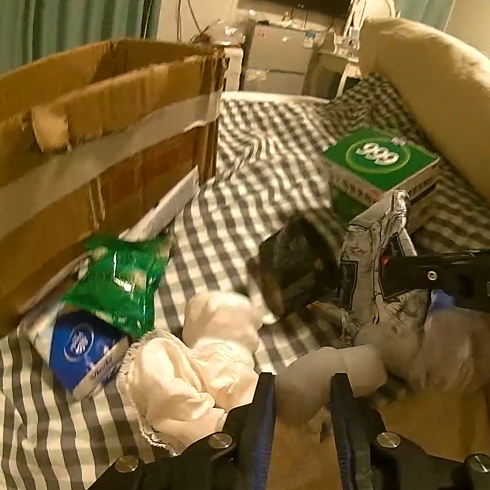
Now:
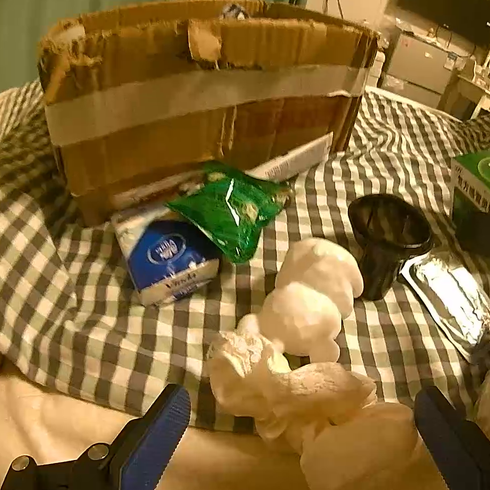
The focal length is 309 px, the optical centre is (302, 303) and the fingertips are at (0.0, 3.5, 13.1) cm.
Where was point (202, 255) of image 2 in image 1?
[111, 337]
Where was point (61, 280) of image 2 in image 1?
[0, 402]
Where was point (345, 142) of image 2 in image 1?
[212, 167]
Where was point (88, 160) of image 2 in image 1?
out of view
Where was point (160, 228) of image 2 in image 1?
[66, 324]
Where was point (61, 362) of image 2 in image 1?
[34, 478]
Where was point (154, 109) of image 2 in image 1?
[23, 210]
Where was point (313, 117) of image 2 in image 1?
[174, 156]
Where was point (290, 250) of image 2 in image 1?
[187, 305]
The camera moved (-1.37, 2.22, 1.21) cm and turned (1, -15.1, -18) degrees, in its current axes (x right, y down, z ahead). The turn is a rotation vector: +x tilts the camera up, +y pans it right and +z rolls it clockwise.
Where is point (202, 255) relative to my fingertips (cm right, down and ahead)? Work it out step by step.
Match in image 1: (111, 337)
Lens distortion: large, but it has little effect on this depth
Corrected for the turn = (111, 337) rotated by (-1, 15.1, 18) degrees = (207, 296)
Parallax in y = 296 − 255 = 41 px
Pixels from centre = 296 − 303 = -7 px
Depth = (focal length × move down − pixels from centre × move ahead) / parallax = (309 × 2.22 − (-7) × 1.21) / 41 = (685.98 − (-8.47)) / 41 = 694.45 / 41 = 16.9 cm
Right of the camera ≈ -5.7 cm
Down from the camera ≈ -2.8 cm
Offset = (right, down, depth) − fingertips = (-5.7, -2.8, 16.9) − (0.0, 3.5, 13.1) = (-5.7, -6.3, 3.8) cm
Would the fingertips close on that exact spot? no
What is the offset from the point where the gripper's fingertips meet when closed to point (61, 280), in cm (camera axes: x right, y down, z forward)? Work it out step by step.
Match in image 1: (0, 402)
Lens distortion: too large to triangulate
Depth by eye ≈ 14.6 cm
Right of the camera ≈ -14.7 cm
Down from the camera ≈ -1.4 cm
Offset = (right, down, depth) − fingertips = (-14.7, -1.4, 14.6) − (0.0, 3.5, 13.1) = (-14.7, -4.9, 1.5) cm
Would the fingertips close on that exact spot? no
